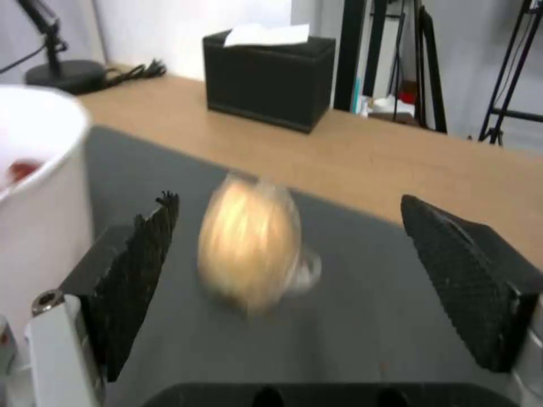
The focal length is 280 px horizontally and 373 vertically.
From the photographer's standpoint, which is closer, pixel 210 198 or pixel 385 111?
pixel 210 198

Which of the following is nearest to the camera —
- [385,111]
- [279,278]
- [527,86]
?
[279,278]

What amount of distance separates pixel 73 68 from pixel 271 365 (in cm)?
63.4

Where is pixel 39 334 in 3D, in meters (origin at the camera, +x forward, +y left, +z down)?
(0.062, 0.054, 0.023)

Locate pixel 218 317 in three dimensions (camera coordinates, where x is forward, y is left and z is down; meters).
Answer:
(0.198, 0.039, 0.062)

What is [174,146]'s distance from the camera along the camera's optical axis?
1.271 ft

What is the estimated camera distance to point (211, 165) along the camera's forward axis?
1.127 ft

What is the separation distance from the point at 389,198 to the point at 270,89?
218 millimetres

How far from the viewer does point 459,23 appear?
2.086 metres

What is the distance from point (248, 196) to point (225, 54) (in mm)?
294

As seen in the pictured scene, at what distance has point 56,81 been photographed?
51.2cm

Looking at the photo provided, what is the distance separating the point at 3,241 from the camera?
0.474 feet

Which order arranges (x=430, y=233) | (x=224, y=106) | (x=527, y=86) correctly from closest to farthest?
(x=430, y=233), (x=224, y=106), (x=527, y=86)

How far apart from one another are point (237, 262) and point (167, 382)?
0.070m

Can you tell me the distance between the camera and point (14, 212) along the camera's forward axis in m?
0.147

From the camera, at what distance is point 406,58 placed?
2253 millimetres

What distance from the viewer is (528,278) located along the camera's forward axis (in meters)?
0.073

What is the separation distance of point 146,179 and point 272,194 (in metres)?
0.185

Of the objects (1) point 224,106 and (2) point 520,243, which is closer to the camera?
(2) point 520,243

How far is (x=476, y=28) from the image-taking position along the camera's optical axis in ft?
6.723

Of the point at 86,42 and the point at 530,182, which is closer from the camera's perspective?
the point at 530,182

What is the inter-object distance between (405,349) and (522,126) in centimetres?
277.2

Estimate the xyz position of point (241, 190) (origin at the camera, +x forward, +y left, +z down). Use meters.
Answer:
(0.201, 0.023, -0.008)
